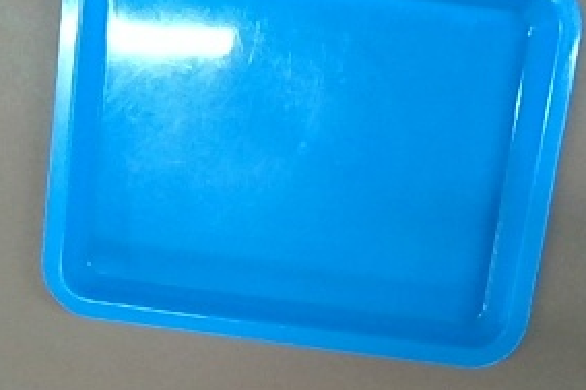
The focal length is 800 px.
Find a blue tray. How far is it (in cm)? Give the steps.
Location: (87, 137)
Edge pixels: (55, 110), (556, 176)
Span in the image = √((556 - 55)² + (176 - 110)²) = 505 px
Physical span ≈ 33.3 cm
Depth = focal length · physical span / span in the image = 800 · 33.3 / 505 = 52.8 cm
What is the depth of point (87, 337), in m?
0.580
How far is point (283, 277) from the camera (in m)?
0.568
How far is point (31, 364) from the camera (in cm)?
58.4
